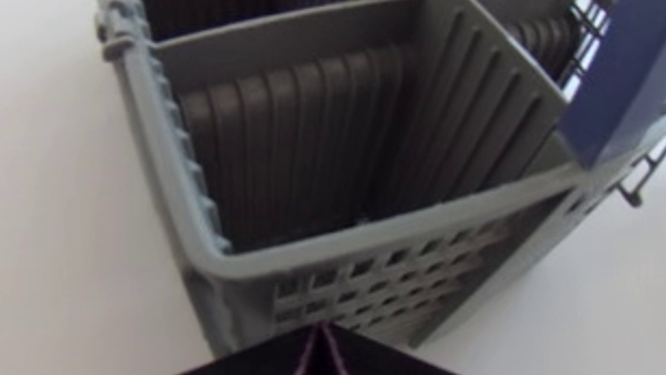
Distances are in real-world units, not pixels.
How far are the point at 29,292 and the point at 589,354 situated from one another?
23.8 cm

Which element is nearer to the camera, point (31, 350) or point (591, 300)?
point (31, 350)

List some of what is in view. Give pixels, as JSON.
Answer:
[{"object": "grey cutlery basket", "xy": [361, 274]}]

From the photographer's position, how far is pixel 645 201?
23.7 centimetres

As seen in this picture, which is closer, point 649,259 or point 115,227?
point 115,227

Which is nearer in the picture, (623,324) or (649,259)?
(623,324)

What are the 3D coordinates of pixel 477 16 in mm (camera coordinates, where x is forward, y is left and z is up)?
(131, -42, 50)

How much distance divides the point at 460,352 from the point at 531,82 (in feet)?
0.357

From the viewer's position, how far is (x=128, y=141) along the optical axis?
215mm

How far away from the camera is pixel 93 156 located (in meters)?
0.208

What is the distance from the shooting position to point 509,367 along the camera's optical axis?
0.581ft

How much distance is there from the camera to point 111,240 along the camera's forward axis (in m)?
0.186

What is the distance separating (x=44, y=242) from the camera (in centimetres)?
18.1

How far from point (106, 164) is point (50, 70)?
0.276 ft

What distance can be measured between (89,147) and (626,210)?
277mm

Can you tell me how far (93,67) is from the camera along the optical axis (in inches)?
9.48

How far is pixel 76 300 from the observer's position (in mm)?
169

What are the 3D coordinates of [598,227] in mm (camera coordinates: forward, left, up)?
(222, -135, -19)
